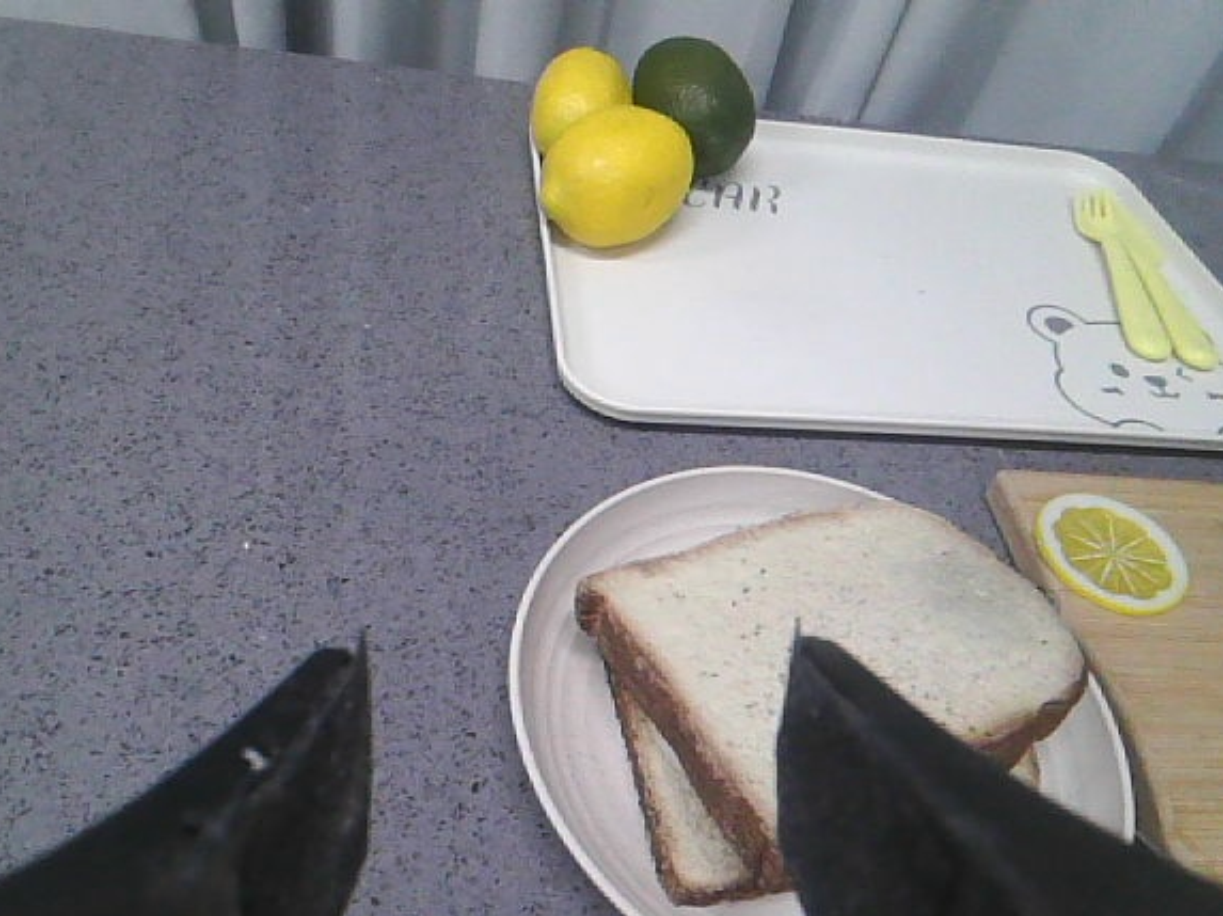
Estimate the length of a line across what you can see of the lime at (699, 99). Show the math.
True size ≈ 7.6 cm
Opposite edges: (653, 45), (743, 150)
Size in the image = sqrt((743 - 653)^2 + (150 - 45)^2) = 138 px
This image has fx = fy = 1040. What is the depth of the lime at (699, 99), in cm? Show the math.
Distance from the camera = focal length * true size / size in the image = 1040 * 7.6 / 138 = 57.3 cm
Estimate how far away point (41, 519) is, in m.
0.37
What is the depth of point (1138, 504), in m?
0.43
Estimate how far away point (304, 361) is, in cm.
44.3
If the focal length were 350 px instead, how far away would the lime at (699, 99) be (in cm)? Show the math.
Distance from the camera = focal length * true size / size in the image = 350 * 7.6 / 138 = 19.3 cm
